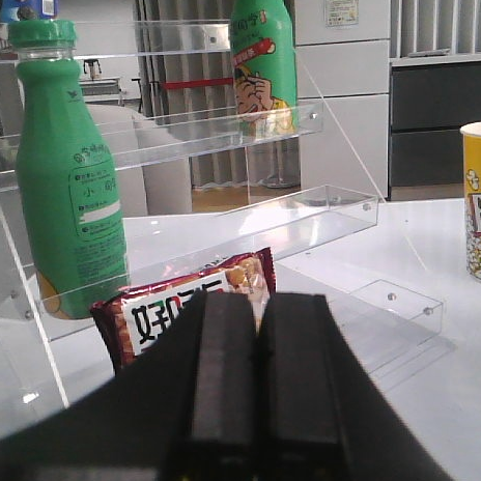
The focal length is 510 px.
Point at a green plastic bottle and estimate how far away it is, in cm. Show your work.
Position in the image: (66, 176)
Opposite edges: (41, 19), (88, 316)
Size in the image = √((88 - 41)² + (316 - 19)²) = 301 px
Actual size ≈ 19.9 cm
Depth = focal length · actual size / size in the image = 510 · 19.9 / 301 = 33.7 cm
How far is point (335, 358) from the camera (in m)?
0.088
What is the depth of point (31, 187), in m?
0.345
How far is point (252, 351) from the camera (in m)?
0.093
